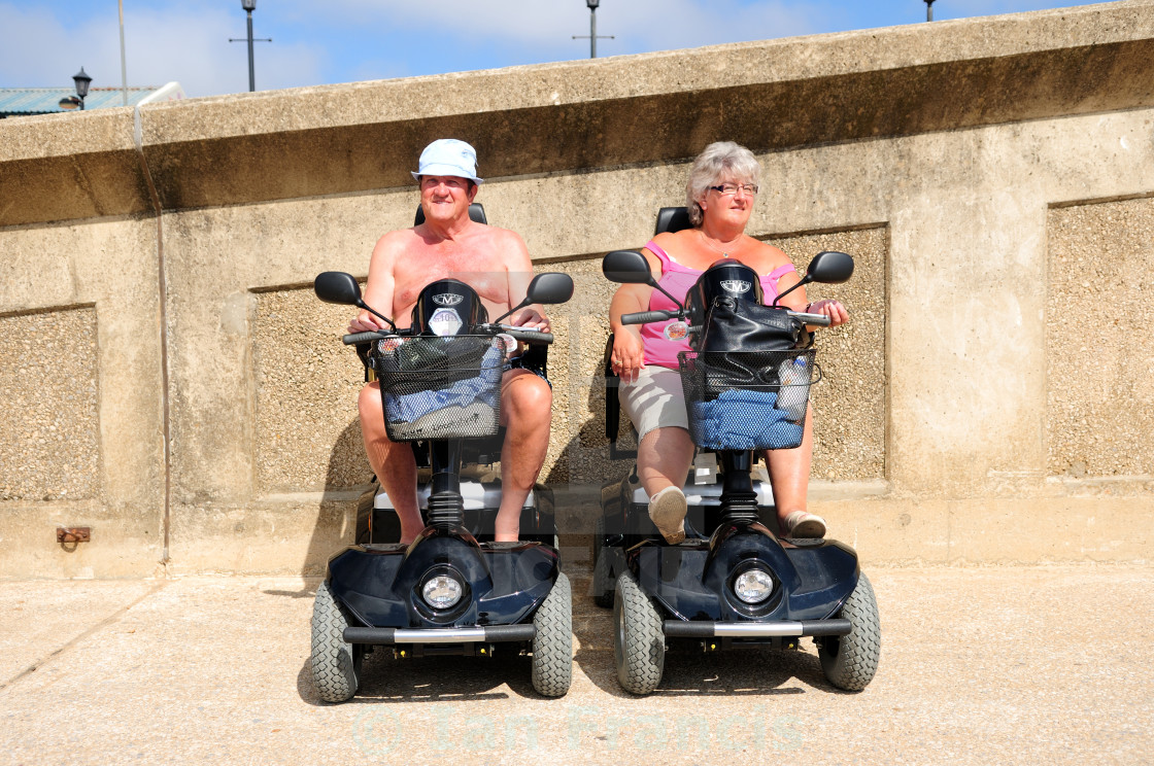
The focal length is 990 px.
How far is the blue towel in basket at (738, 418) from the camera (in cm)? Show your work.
Opposite edges: (689, 424), (802, 424)
True span: about 32.1 cm
Span in the image = 802 - 689 = 113 px
Distance from the camera = focal length * true span / span in the image = 990 * 32.1 / 113 = 281.2 cm
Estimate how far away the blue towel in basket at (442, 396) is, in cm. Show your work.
Opposite edges: (387, 420), (501, 367)
True span: about 35.6 cm
Span in the image = sqrt((501 - 387)^2 + (420 - 367)^2) = 126 px
Distance from the camera = focal length * true span / span in the image = 990 * 35.6 / 126 = 279.7 cm
